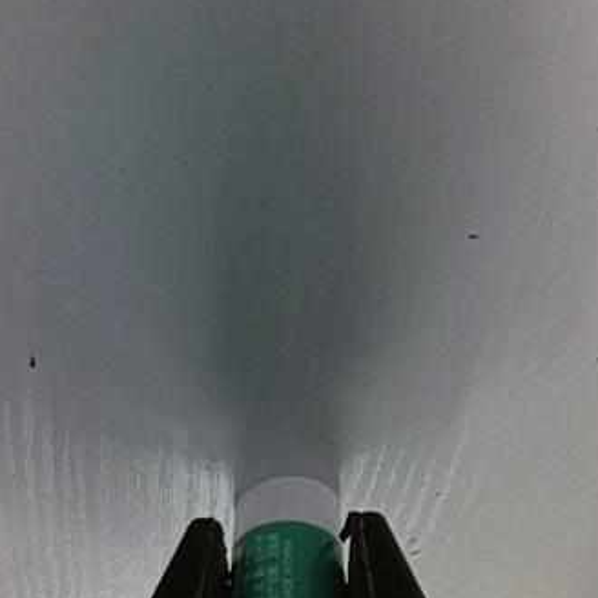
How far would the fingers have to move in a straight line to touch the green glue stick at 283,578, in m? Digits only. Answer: 0.014
